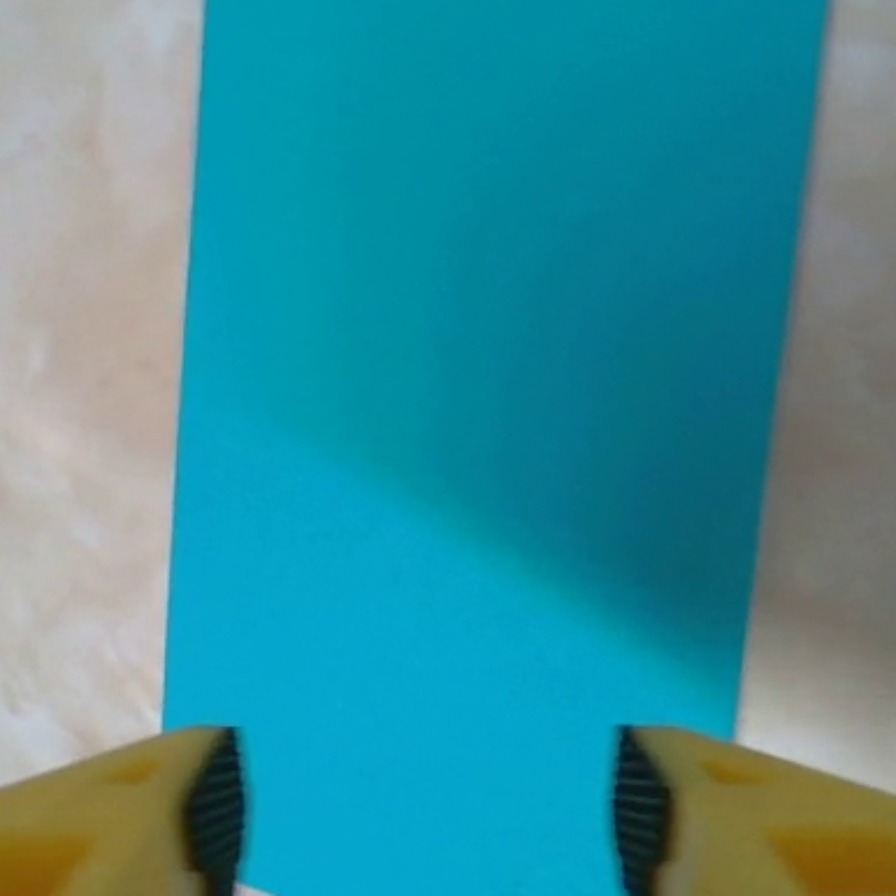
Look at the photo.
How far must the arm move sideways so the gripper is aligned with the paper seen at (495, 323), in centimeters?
1.1 centimeters to the right.
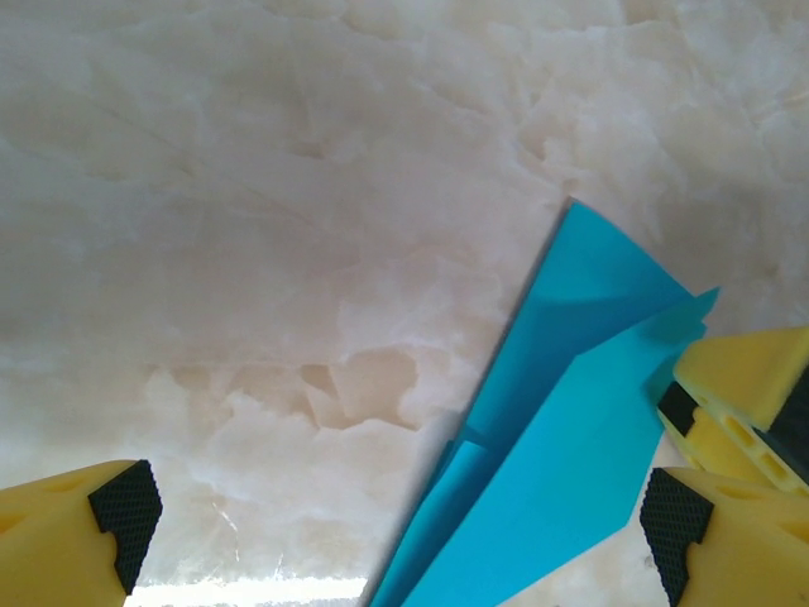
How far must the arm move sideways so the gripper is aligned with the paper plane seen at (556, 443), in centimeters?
6.0 centimeters to the right.
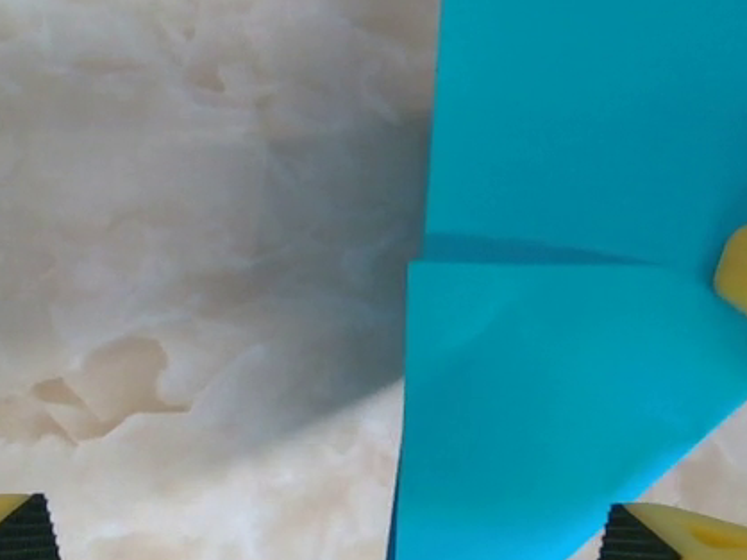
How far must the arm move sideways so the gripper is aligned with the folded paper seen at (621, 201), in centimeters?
6.7 centimeters to the right.
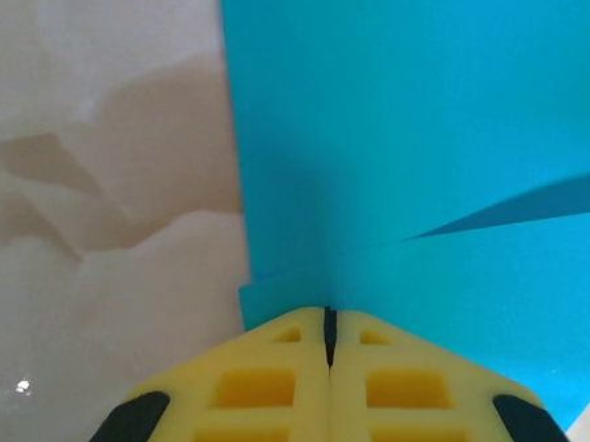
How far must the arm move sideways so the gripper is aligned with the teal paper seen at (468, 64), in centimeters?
2.5 centimeters to the right.
